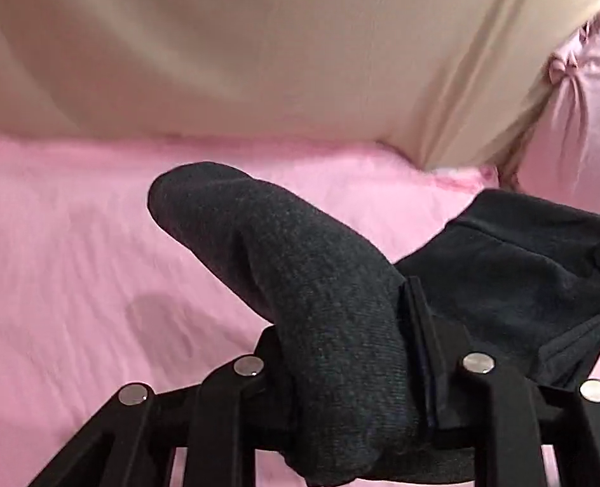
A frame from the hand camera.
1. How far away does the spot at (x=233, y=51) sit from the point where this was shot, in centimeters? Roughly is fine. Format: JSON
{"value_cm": 45}
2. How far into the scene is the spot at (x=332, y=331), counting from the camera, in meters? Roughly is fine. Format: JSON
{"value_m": 0.09}
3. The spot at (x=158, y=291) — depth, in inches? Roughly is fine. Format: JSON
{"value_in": 17}
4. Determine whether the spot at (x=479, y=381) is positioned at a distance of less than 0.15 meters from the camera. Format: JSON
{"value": true}
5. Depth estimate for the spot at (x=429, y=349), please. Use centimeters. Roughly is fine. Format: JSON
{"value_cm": 8}
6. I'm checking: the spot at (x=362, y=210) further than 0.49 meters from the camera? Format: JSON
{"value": true}
